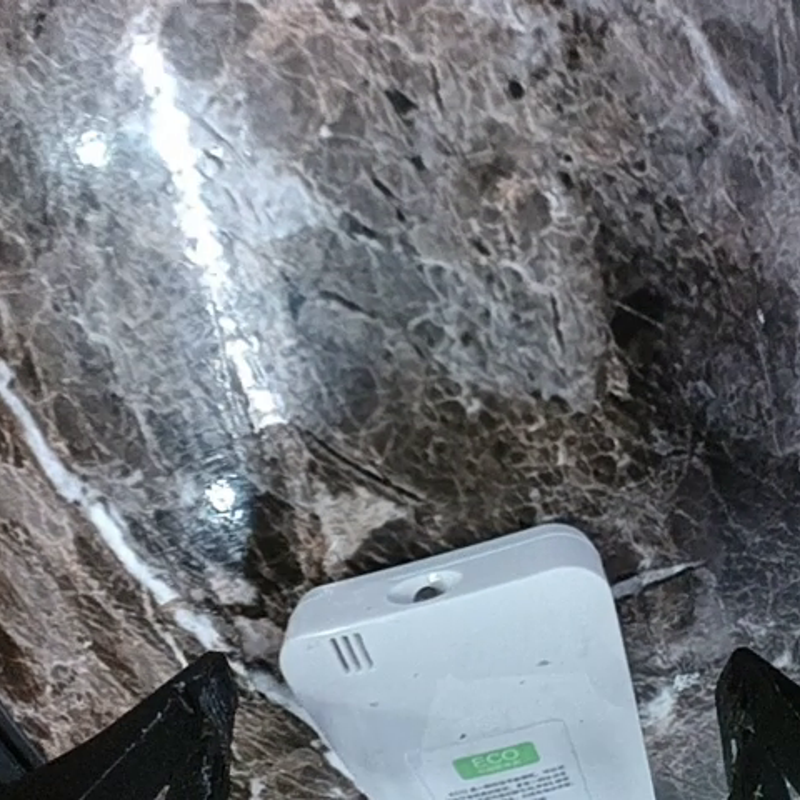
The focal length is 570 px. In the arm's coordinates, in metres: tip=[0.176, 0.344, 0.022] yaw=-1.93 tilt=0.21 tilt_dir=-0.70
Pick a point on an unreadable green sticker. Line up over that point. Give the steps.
Unreadable green sticker: at (514, 757)
Going straight down, the gripper lands at: (476, 691)
Offset right in the picture ≈ 0.007 m
Offset up in the picture ≈ -0.009 m
Picture right, in the arm's axes = (cos(yaw), sin(yaw)) = (cos(-1.93), sin(-1.93)) = (-0.352, -0.936)
Picture up, in the arm's axes = (-sin(yaw), cos(yaw)) = (0.936, -0.352)
Move = offset right · picture right + offset up · picture up = 0.007 · (-0.352, -0.936) + (-0.009) · (0.936, -0.352) = (-0.011, -0.003) m
Target = tip + move = (0.176, 0.344) + (-0.011, -0.003) = (0.165, 0.341) m
Length of the move = √((-0.011)² + (-0.003)²) = 0.011 m
Already lined up (within 0.02 m)? 0.011 < 0.02, so yes
